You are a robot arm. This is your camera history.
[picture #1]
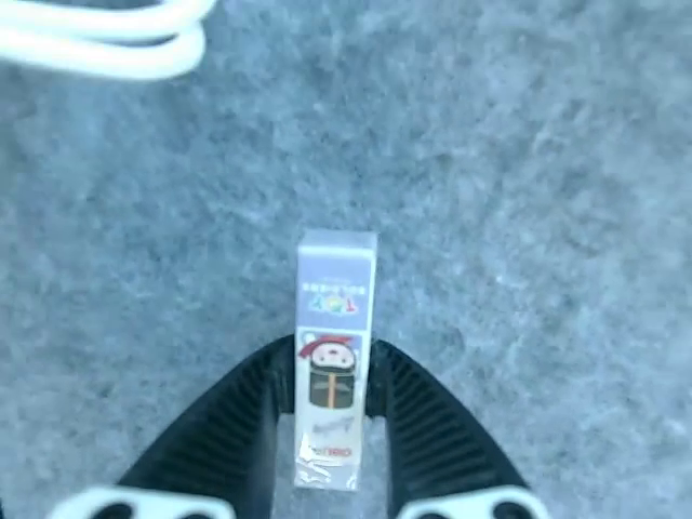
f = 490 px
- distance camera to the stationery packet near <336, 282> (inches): 4.1
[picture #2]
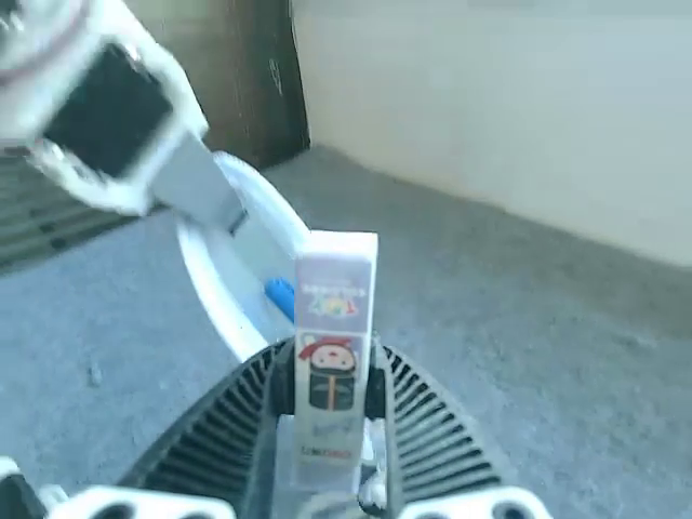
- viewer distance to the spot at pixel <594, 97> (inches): 18.6
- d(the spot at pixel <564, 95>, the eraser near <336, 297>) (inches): 18.4
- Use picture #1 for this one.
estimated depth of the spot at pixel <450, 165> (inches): 5.2
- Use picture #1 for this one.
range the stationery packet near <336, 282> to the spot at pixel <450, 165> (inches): 2.0
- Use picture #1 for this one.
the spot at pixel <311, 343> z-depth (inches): 4.4
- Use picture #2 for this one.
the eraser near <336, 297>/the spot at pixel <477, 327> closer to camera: eraser near <336, 297>
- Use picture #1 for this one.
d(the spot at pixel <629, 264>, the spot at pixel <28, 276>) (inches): 6.8
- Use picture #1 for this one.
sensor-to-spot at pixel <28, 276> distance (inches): 5.7
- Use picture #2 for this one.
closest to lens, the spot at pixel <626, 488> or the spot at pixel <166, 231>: spot at pixel <626, 488>
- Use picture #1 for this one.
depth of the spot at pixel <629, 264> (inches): 5.3
